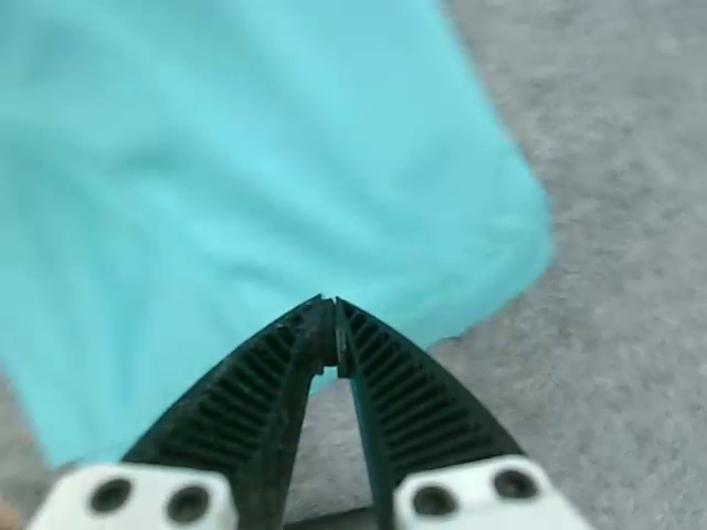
Please determine how far apart the point at (x=696, y=233) and the teal cloth seen at (x=221, y=167) are. Tell me briefly. About 0.214 m, straight-line.
Please determine how far apart the point at (x=576, y=265) and the point at (x=309, y=245) are. Tell me briefly. About 0.120 m, straight-line.
Please determine how far apart the point at (x=193, y=509) and the point at (x=625, y=44) are. Tell me briefly. About 0.218 m, straight-line.
Please determine how far apart the point at (x=669, y=172) and the point at (x=59, y=17) are. Tell me briefly. About 0.242 m, straight-line.
